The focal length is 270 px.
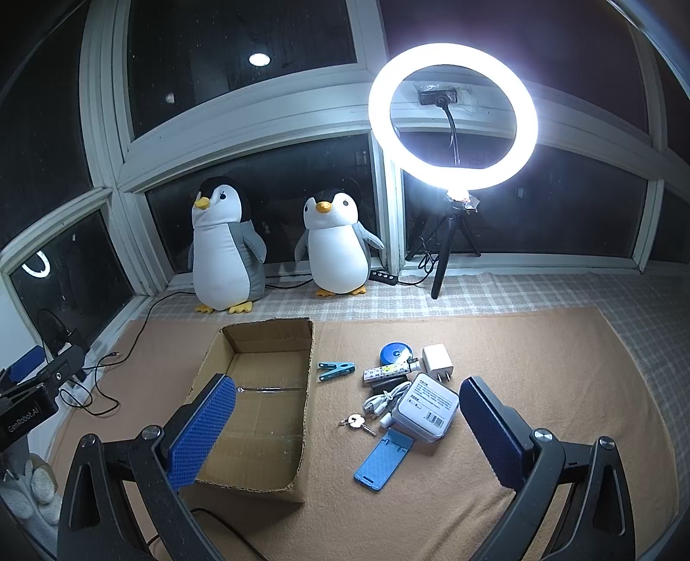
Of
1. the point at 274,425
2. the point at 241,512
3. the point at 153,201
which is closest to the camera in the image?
the point at 241,512

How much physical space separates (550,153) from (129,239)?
113.4 cm

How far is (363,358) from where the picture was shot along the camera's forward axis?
1.347 ft

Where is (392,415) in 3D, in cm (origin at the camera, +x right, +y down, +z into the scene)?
(5.5, 13.9, 29.6)

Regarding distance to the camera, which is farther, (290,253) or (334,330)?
(290,253)

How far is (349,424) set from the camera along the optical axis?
0.319 m

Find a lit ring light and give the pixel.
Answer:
[452, 116]

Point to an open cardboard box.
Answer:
[297,414]

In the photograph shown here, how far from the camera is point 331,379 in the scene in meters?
0.384

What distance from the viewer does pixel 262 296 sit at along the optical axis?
0.592m

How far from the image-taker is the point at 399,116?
14.95 inches

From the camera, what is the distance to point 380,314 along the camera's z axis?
0.494 meters

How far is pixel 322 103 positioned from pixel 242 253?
0.343m

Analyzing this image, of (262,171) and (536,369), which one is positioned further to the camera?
(262,171)

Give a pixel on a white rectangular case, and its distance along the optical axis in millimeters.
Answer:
(428, 406), 289 millimeters

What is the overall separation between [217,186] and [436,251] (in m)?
0.479

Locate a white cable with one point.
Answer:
(382, 401)

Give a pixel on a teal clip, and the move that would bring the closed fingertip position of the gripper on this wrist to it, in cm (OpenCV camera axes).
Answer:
(336, 370), offset (-1.6, 6.7, 25.3)

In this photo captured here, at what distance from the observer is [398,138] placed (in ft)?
1.192

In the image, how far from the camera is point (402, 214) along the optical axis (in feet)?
1.723

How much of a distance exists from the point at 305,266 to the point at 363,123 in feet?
1.177

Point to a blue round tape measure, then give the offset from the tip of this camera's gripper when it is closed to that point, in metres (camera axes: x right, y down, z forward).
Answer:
(393, 353), offset (0.070, 0.045, 0.264)

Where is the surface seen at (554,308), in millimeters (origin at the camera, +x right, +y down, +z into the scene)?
(432, 19, 429)
